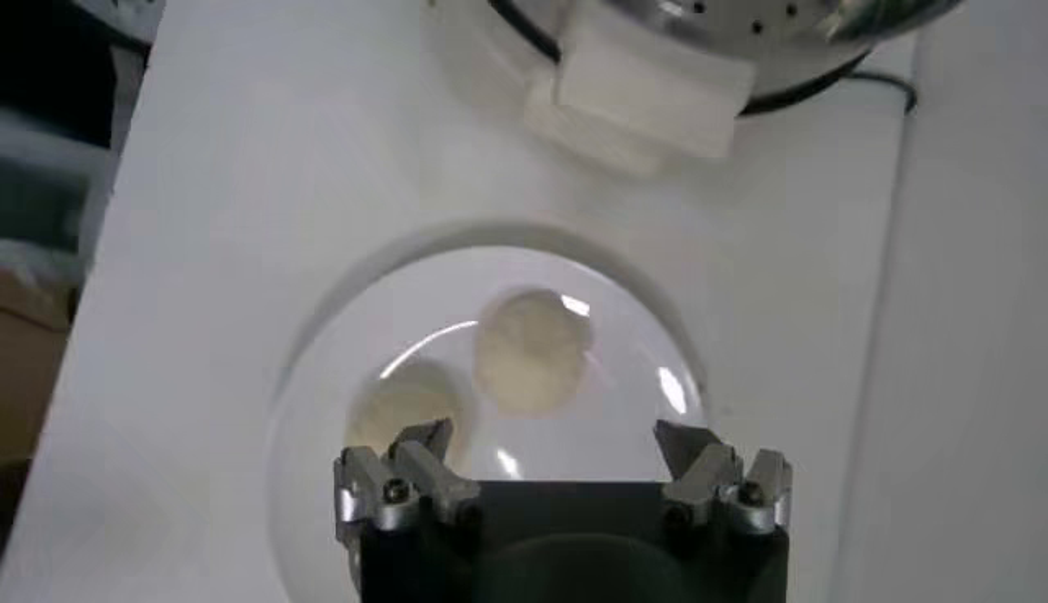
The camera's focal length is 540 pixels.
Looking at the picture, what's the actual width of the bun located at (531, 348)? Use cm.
8.5 centimeters
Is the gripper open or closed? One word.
Open
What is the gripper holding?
Nothing, it's empty
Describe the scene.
A robot gripper is above a white table, over a round white plate with two pale, round bun-like items on it. At the top is part of a shiny metal container with holes in it, with a white cloth-like item beside it. Dark, cluttered areas are visible past the table's left edge.
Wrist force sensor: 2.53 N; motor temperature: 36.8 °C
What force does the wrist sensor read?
2.53 N
